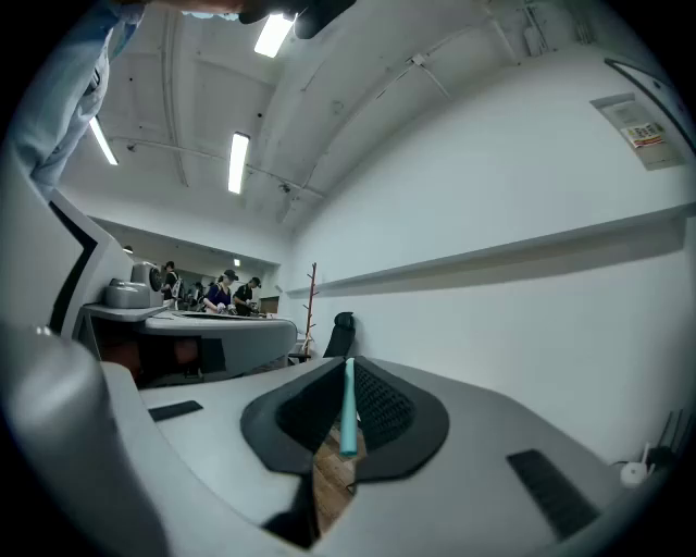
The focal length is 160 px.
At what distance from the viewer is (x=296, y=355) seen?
5.305ft

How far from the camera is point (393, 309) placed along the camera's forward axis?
132.1 cm

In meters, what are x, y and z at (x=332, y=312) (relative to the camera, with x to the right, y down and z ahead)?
(-0.222, 0.476, 2.043)

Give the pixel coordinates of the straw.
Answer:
(348, 407)

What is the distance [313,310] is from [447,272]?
197.4 cm

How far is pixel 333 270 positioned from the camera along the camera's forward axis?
193.4cm

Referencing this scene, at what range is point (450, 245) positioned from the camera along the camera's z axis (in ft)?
2.892

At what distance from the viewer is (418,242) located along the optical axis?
1078mm

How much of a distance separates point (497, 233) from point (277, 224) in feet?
13.501

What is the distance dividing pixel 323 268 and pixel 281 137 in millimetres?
2006

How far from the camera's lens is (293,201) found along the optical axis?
9.090 feet

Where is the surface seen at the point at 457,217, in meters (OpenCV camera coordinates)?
(0.660, -0.358, 0.873)

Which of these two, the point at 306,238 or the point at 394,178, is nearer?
the point at 394,178

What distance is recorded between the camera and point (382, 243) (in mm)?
1369

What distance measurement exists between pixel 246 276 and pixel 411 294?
7.148m

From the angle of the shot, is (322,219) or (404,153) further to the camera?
(322,219)

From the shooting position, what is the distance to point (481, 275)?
0.837 metres
